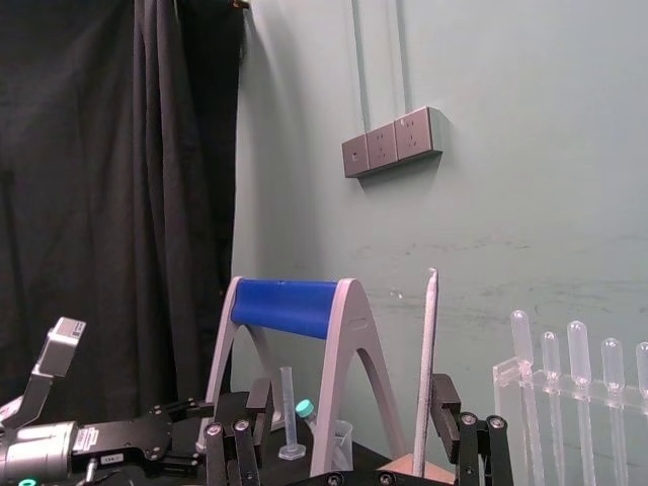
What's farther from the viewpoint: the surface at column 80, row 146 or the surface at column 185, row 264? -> surface at column 80, row 146
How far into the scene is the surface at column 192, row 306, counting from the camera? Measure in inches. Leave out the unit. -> 39
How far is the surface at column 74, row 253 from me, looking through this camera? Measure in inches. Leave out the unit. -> 45
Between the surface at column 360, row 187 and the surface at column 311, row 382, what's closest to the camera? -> surface at column 360, row 187
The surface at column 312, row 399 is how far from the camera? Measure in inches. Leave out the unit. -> 47
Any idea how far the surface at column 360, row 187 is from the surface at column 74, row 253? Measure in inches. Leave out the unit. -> 34
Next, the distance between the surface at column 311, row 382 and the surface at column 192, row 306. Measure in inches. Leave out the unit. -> 17
